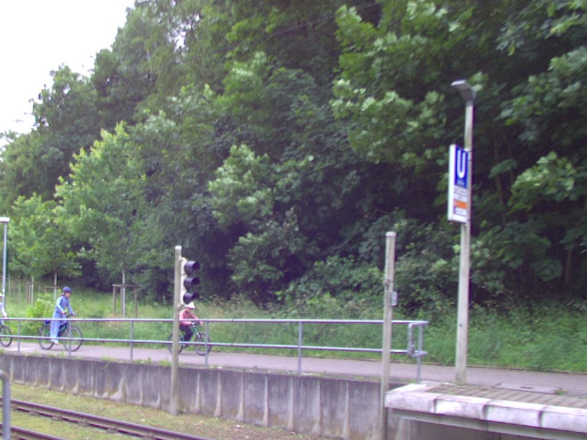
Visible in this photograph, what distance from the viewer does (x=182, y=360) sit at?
45.3 ft

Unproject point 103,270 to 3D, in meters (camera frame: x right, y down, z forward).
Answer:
(-6.86, 1.73, 22.12)

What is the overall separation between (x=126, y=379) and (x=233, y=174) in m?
6.34

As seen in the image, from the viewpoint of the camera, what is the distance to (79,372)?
13.3 metres

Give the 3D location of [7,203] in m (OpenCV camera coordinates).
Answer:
(-30.03, -2.02, 62.77)

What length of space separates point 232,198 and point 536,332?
7.38 meters

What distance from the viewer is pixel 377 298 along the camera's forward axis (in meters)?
16.3

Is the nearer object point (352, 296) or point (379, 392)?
point (379, 392)

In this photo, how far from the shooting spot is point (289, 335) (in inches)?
588

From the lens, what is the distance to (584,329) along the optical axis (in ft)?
44.0

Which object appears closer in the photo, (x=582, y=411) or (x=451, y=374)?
(x=582, y=411)

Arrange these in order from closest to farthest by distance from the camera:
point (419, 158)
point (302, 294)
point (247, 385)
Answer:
point (247, 385)
point (419, 158)
point (302, 294)

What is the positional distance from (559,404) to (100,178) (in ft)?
52.1

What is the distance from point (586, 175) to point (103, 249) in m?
15.2

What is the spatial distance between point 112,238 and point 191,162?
165 inches

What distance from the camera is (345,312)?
14680 millimetres

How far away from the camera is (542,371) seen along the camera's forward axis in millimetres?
11569

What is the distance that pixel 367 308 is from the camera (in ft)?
51.9

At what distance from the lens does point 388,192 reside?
18799mm

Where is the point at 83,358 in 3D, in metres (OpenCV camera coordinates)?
(-4.96, 3.17, 14.23)

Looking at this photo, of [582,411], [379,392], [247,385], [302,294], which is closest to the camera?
[582,411]

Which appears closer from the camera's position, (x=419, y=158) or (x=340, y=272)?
(x=419, y=158)

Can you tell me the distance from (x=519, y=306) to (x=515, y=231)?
2.56m
